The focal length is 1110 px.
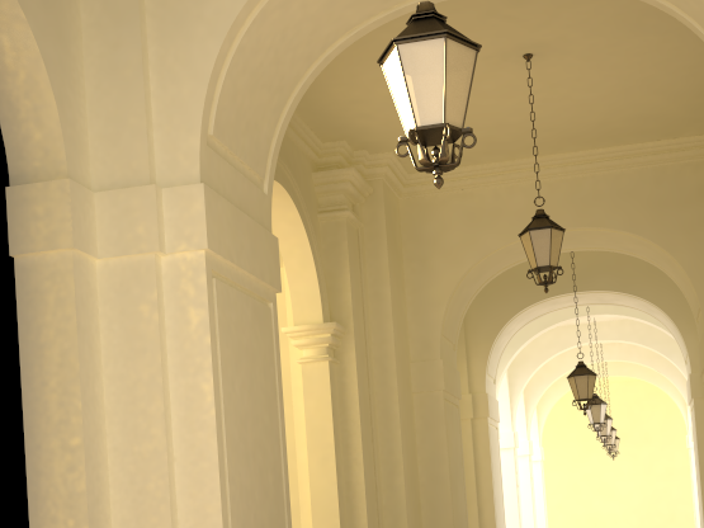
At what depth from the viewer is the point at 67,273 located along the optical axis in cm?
711

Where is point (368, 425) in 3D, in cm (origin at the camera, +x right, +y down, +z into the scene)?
(20, 205, 1413)

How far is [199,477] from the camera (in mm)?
7036

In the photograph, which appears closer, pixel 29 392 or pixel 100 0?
pixel 29 392

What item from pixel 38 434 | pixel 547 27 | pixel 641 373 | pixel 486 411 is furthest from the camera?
pixel 641 373

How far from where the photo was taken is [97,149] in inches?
298

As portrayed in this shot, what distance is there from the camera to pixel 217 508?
6961 millimetres

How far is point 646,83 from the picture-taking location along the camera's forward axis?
13.2 metres

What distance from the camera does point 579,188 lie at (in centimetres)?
1547

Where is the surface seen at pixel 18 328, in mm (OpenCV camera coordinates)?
(-2067, 413, 7120)

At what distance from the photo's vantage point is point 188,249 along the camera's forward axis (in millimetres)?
7336

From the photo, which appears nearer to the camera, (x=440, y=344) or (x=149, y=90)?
(x=149, y=90)

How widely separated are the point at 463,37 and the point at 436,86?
0.87ft

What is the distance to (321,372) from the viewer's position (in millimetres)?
13650

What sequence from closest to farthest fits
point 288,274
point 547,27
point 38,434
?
1. point 38,434
2. point 547,27
3. point 288,274

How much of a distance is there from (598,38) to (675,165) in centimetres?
382

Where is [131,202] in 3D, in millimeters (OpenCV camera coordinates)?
(-1397, -367, 7395)

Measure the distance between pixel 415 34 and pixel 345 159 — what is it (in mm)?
9489

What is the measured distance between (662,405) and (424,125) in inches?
1454

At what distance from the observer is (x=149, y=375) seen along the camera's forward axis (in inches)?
282

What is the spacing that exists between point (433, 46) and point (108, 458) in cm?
343

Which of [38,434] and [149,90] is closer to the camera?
[38,434]

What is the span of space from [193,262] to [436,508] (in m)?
8.64
